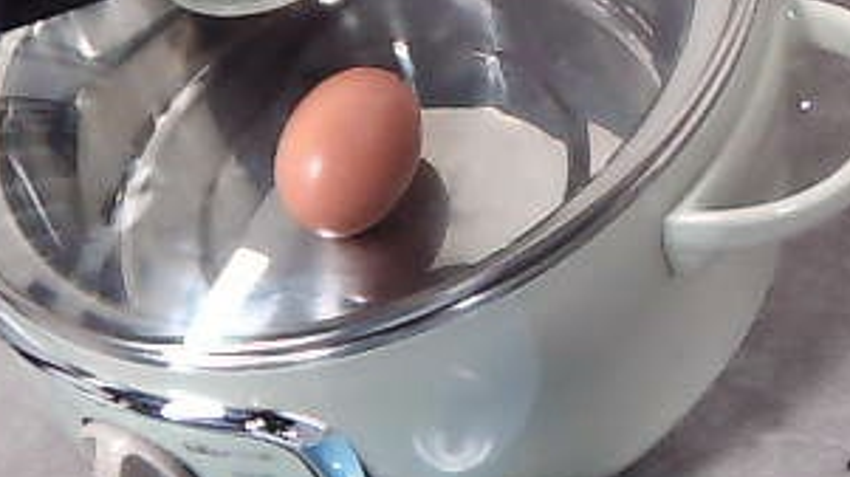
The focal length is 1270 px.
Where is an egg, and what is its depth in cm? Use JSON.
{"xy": [348, 153], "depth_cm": 40.3}
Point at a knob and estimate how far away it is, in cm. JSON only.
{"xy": [134, 472], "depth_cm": 35.6}
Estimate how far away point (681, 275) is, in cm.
32.1
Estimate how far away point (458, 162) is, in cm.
45.8
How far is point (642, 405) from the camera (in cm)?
35.2
